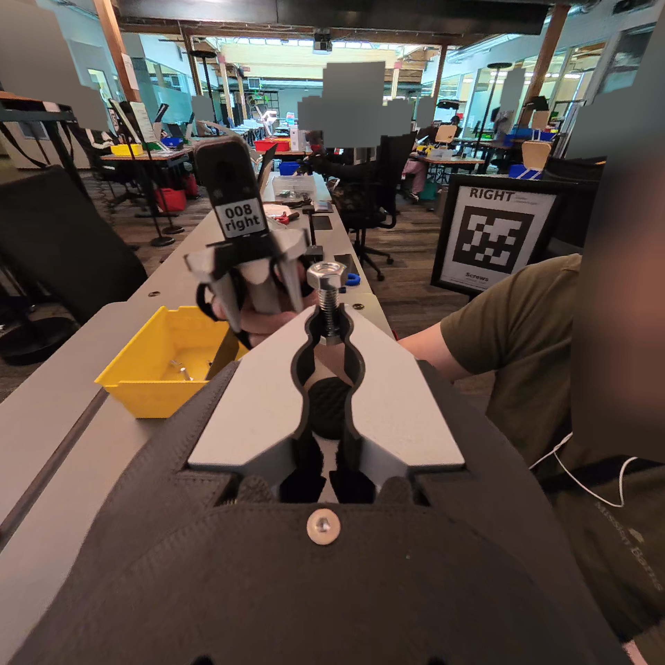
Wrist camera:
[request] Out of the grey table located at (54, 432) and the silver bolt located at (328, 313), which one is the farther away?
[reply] grey table
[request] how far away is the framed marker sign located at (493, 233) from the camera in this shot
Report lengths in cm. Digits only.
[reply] 69.5
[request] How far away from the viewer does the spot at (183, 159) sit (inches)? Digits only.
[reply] 161.3
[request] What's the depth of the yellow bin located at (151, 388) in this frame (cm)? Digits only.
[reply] 41.5
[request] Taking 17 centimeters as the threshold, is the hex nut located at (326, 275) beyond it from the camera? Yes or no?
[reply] no
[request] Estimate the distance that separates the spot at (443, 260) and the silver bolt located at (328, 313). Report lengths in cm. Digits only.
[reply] 77.3
